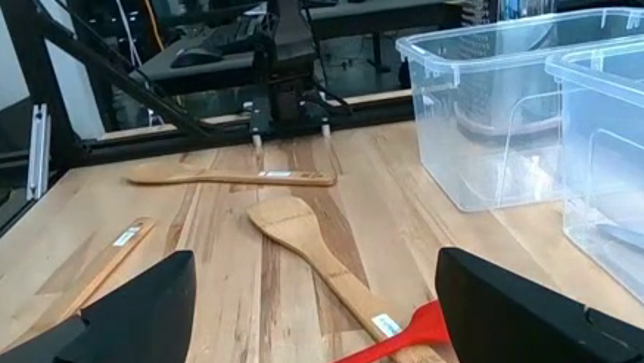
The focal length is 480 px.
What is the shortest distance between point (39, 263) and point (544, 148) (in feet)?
1.685

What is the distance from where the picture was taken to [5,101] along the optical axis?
3.324 meters

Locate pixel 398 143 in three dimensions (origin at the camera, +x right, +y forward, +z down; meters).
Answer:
(0.106, 0.694, -0.053)

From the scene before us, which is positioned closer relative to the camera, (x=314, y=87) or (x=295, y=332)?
(x=295, y=332)

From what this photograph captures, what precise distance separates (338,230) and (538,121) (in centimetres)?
20.6

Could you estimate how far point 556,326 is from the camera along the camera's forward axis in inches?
2.85

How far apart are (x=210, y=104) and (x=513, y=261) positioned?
0.880m

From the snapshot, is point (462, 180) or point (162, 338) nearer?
point (162, 338)

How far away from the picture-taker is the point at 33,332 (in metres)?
0.372

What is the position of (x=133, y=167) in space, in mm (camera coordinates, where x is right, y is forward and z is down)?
(-296, 728, -22)

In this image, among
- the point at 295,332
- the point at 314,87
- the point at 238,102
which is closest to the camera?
the point at 295,332

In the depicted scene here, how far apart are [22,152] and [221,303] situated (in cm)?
56.6

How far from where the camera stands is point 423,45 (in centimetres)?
57.4

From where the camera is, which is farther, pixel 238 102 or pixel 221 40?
pixel 221 40

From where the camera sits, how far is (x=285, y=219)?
49.6cm

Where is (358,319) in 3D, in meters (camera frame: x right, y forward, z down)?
(0.026, 0.355, 0.101)

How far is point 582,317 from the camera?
76 mm

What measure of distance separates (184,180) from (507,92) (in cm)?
41.6

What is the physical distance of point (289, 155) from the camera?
0.695 meters

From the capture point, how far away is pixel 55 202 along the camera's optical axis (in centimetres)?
62.7

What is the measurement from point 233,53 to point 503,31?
0.782 meters

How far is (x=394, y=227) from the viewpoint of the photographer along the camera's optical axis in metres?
0.477

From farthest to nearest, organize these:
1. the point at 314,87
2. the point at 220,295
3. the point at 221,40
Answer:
the point at 221,40, the point at 314,87, the point at 220,295
